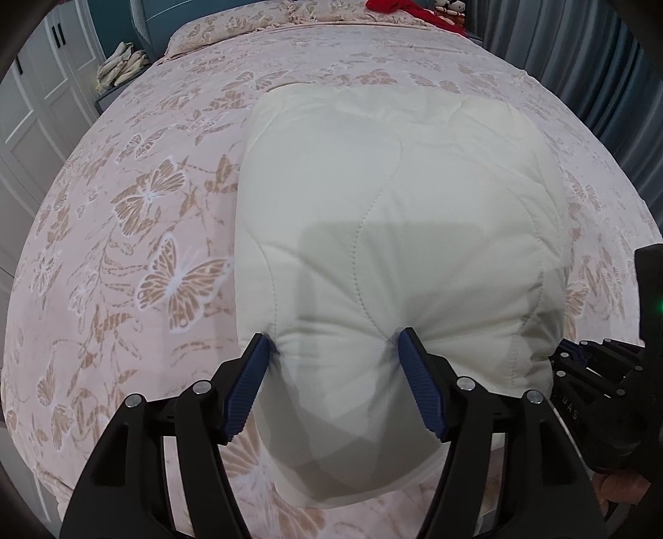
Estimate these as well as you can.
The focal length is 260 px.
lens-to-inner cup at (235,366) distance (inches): can't see any inner cup
the point at (480,448) observed depth (inches): 1.7
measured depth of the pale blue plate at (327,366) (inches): not in the image
the point at (476,415) ↔ the point at (456,166) distance (inches): 5.0
